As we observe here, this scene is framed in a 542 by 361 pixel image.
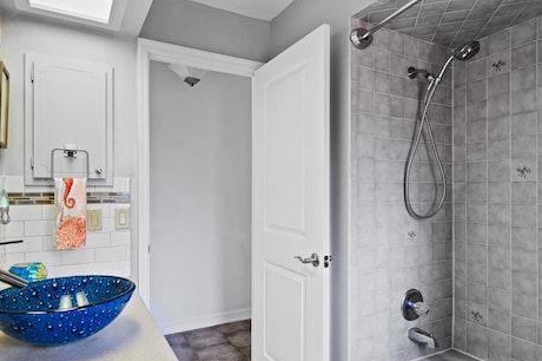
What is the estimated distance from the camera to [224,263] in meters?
3.39

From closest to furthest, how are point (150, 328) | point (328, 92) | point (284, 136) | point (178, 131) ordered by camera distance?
1. point (150, 328)
2. point (328, 92)
3. point (284, 136)
4. point (178, 131)

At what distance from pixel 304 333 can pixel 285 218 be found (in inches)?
23.7

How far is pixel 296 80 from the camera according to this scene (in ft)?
6.34

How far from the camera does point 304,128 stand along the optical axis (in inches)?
73.2

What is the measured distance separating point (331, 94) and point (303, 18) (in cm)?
61

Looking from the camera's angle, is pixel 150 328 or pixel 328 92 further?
pixel 328 92

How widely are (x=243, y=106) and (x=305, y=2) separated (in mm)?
1438

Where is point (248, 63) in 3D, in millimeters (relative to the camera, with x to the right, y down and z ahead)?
(-157, -781, 2411)

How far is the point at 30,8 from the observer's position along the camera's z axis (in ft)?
5.27

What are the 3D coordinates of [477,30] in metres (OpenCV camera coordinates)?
(1.08, -0.78, 1.94)

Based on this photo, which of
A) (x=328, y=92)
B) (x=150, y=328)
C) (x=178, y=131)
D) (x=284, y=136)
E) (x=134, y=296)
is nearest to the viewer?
(x=150, y=328)

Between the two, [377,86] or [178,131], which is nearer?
[377,86]

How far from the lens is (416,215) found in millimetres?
1959

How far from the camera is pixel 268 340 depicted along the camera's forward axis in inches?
84.6

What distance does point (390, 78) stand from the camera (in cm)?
190

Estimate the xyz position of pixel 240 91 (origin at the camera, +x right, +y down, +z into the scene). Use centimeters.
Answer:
(-29, -85, 347)

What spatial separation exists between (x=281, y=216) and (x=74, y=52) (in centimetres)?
138

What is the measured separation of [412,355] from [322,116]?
1.37 m

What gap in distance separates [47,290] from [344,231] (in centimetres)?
128

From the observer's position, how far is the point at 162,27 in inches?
84.3

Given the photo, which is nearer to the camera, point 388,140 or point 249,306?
point 388,140

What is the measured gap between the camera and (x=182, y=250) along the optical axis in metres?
3.17
